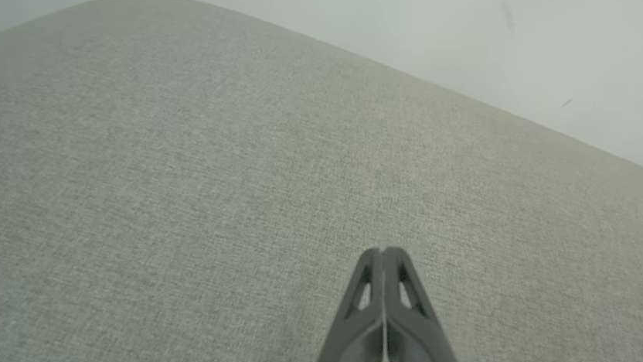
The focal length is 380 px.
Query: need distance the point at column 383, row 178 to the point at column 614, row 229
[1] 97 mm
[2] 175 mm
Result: 2
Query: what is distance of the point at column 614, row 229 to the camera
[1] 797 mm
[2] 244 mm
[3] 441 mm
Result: 2
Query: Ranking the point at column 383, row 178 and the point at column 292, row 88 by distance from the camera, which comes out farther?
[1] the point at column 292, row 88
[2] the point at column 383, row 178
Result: 1
